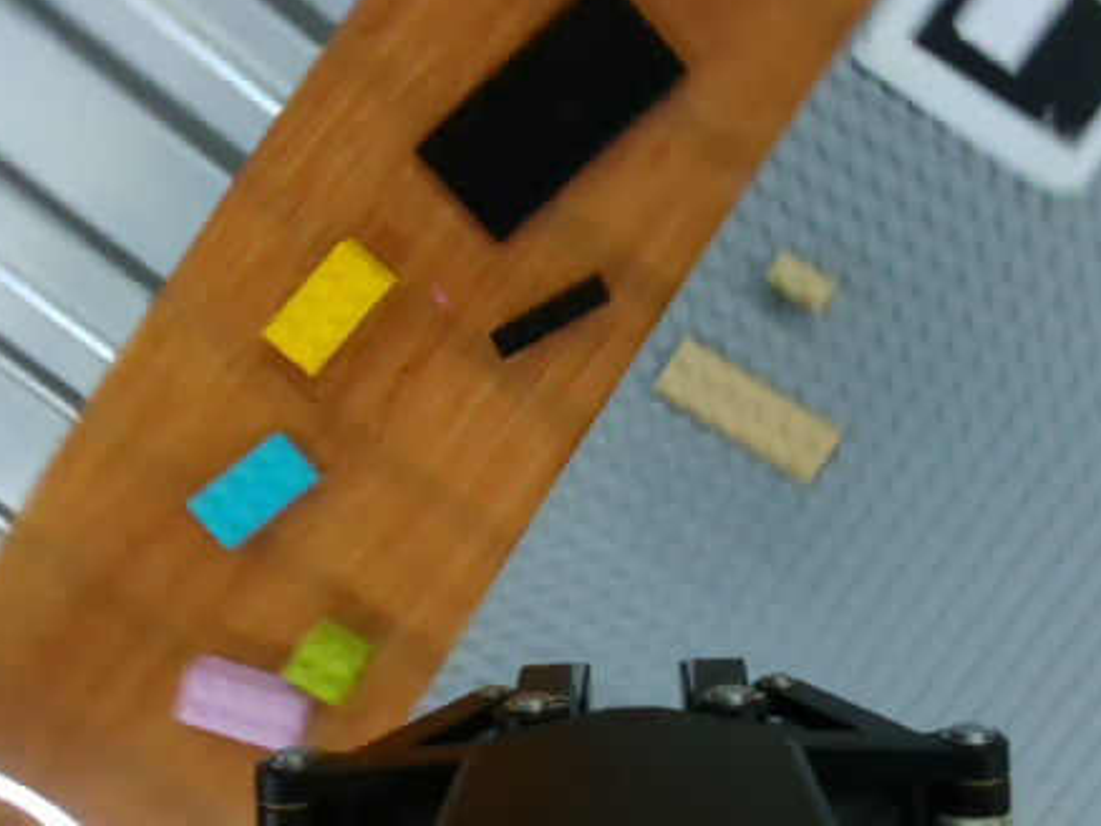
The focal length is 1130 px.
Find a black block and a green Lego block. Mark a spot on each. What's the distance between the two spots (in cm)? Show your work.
Black block: at (542, 117), depth ≈ 28.2 cm
Green Lego block: at (323, 666), depth ≈ 31.0 cm
Gap in the image plane ≈ 15.6 cm
Depth gap = 31.0 − 28.2 = 2.8 cm
Total distance = √(gap in the image plane² + depth gap²) = √(15.6² + 2.8²) = 15.8 cm
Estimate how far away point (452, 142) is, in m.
0.284
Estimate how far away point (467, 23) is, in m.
0.284
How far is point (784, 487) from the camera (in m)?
0.301
